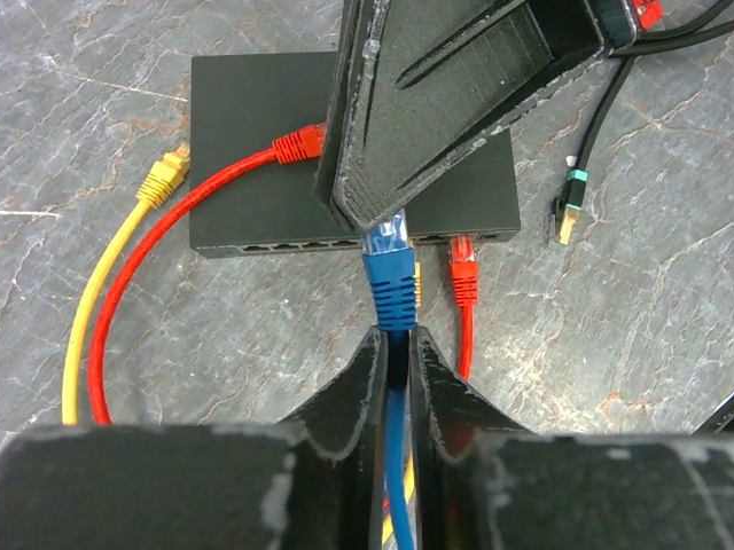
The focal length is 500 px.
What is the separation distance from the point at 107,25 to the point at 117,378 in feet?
0.643

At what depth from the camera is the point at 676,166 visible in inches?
10.48

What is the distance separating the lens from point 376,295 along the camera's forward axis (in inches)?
5.24

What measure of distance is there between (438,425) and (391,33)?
3.66 inches

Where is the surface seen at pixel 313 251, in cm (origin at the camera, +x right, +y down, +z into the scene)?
(-2.7, -1.2, 26.3)

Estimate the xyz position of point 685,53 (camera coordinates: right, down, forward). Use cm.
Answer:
(18.9, -13.3, 28.0)

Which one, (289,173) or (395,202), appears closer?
(395,202)

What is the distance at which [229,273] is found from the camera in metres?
0.262

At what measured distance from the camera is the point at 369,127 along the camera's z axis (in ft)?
0.400

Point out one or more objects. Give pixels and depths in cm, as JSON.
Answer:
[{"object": "yellow plug", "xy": [163, 178], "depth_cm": 25.8}, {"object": "flat black switch", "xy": [246, 126], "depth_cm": 24.9}, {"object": "blue plug", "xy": [390, 270], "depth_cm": 13.1}, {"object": "red plug", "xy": [297, 142], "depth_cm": 23.7}]

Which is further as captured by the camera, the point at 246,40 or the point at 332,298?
the point at 246,40

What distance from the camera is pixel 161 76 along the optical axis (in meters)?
0.283

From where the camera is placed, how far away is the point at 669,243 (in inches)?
10.17

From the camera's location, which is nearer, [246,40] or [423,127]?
[423,127]

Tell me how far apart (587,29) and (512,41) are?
1.9 centimetres

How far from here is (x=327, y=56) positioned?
0.838 feet

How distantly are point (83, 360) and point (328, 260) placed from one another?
130 mm

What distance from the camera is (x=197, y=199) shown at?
0.782 feet
